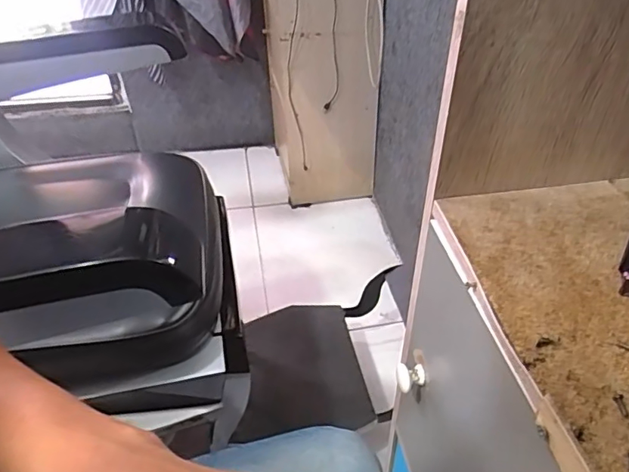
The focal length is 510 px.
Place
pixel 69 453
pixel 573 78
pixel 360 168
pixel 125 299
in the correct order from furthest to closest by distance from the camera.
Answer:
1. pixel 360 168
2. pixel 125 299
3. pixel 573 78
4. pixel 69 453

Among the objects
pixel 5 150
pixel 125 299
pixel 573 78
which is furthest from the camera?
pixel 5 150

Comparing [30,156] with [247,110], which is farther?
[247,110]

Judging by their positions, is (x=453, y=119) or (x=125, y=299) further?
(x=125, y=299)

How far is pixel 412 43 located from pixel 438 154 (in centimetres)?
104.4

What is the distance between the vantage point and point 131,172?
0.92 metres

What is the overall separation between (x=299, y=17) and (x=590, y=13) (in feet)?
4.08

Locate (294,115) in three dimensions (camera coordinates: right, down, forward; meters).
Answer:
(-0.060, -0.374, 1.597)

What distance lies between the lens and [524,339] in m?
0.25

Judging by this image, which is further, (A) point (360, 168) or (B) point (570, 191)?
(A) point (360, 168)

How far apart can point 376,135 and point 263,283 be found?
59.3 cm

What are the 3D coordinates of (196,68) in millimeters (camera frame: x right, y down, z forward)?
(-410, -586, 1832)

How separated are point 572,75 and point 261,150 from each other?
72.60 inches

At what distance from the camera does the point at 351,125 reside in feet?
5.27

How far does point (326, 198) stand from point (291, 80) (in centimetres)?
44.5

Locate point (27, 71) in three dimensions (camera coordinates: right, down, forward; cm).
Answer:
(-47.2, -27.2, 89.0)

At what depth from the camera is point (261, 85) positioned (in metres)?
1.89

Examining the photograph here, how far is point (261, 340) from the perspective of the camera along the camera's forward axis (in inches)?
45.88

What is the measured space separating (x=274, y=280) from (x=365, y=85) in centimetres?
62.9

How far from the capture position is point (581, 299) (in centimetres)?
27.4

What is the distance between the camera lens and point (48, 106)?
186.9 cm

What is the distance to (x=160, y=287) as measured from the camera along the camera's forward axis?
46.1 centimetres

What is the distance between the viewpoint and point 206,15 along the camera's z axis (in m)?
1.54
